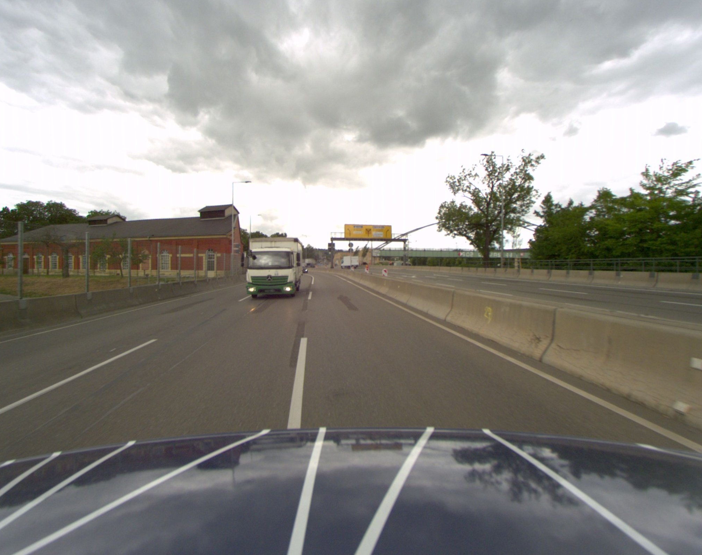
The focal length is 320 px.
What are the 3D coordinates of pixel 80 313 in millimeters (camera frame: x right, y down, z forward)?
(-8988, 1212, 9777)

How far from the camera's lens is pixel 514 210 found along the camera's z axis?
47.2 m

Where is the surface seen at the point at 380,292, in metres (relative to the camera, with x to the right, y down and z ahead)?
(1.43, 0.77, 16.91)

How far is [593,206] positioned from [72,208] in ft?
330

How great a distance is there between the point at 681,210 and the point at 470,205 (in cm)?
2616

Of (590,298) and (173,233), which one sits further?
(173,233)

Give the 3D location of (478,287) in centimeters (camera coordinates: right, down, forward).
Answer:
(757, 61, 2014)

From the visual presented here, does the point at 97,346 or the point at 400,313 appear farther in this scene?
the point at 400,313

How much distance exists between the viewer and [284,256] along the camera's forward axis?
643 inches

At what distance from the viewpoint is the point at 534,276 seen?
999 inches

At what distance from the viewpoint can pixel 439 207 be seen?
4995cm

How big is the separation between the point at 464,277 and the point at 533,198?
910 inches

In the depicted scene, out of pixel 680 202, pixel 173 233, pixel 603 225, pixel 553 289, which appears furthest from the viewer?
pixel 173 233

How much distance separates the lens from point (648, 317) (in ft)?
31.7

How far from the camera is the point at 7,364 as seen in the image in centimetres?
542

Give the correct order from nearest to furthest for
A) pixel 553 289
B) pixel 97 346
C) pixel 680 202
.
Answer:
1. pixel 97 346
2. pixel 553 289
3. pixel 680 202

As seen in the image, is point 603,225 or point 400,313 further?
point 603,225

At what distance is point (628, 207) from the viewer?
78.7 feet

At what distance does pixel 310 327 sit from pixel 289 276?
6804 millimetres

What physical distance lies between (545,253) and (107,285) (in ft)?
133

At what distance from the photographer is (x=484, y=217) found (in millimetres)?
42517

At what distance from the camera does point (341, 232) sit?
2277 inches

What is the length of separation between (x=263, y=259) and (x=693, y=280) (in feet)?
63.3
